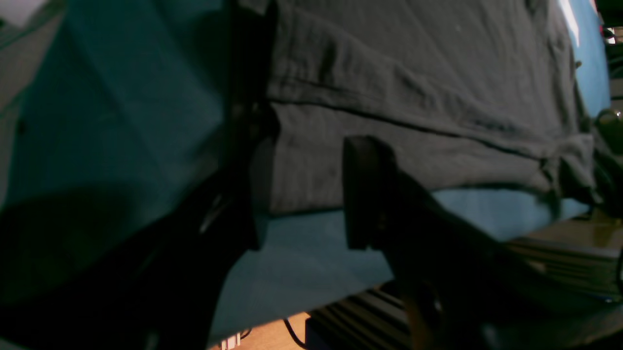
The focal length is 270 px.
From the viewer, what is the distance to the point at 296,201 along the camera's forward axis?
157 mm

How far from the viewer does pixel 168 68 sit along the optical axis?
0.397 feet

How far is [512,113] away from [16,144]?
41.3cm

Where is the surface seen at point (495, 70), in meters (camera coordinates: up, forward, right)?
(0.121, 0.295, 0.201)

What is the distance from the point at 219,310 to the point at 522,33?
44.4cm

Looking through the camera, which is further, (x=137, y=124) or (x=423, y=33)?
(x=423, y=33)

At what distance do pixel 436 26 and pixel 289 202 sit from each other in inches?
8.22

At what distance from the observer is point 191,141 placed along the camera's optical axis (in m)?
0.127

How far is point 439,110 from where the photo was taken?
22.1 centimetres

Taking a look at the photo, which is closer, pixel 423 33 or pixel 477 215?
pixel 423 33

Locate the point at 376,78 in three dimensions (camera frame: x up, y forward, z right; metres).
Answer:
(0.069, 0.182, 0.042)

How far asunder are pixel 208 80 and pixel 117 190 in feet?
0.212

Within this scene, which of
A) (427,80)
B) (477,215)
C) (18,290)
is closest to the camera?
(18,290)

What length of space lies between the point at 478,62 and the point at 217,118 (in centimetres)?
27.5

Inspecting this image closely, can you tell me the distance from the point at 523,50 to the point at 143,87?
42.1cm

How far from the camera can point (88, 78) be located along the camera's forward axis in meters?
0.106

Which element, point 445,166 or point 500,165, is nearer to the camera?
point 445,166

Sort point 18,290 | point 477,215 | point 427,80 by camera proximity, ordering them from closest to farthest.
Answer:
1. point 18,290
2. point 427,80
3. point 477,215

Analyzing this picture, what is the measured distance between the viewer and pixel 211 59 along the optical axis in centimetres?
13.1

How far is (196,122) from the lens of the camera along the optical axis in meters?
0.128

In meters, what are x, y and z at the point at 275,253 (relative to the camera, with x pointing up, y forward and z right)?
(-0.044, 0.153, -0.024)

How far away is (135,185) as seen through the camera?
0.115m

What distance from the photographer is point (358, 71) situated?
0.173 m
